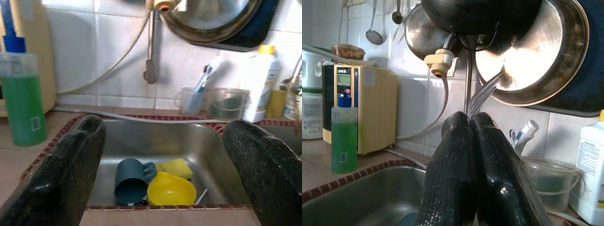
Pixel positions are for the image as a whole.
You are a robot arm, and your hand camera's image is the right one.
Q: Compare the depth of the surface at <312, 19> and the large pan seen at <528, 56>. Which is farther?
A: The surface at <312, 19>
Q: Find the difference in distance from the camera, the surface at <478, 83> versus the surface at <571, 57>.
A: Around 18.1 cm
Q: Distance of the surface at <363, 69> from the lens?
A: Around 55.0 cm
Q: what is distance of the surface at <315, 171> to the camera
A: Around 49.5 cm
